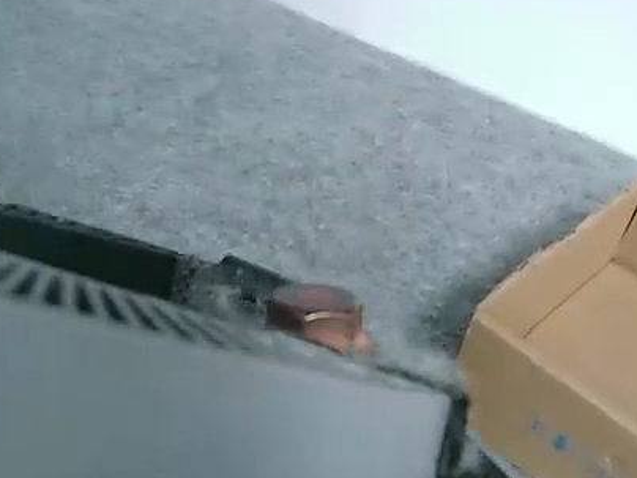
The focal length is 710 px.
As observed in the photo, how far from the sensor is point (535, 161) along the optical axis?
43.3 cm

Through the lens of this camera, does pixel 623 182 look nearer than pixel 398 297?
No

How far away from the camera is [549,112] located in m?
0.48

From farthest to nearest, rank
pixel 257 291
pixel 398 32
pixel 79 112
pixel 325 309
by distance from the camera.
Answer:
pixel 398 32, pixel 79 112, pixel 257 291, pixel 325 309

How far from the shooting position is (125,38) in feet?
1.60

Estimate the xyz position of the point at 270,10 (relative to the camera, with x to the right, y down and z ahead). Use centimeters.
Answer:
(-3.7, -17.8, 56.1)

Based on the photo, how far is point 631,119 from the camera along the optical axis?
446 mm

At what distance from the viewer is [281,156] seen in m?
0.40

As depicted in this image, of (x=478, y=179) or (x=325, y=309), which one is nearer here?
(x=325, y=309)

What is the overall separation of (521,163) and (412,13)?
14.8 cm

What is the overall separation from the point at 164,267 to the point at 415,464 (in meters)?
0.06

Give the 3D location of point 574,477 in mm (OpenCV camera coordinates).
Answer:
(87, 81, 237)

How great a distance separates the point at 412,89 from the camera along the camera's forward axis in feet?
1.60

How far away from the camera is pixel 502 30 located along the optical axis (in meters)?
0.47

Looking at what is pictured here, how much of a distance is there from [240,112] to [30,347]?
38.8cm

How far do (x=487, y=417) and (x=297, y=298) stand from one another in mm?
167

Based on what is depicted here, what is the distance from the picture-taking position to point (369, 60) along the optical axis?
1.684 ft
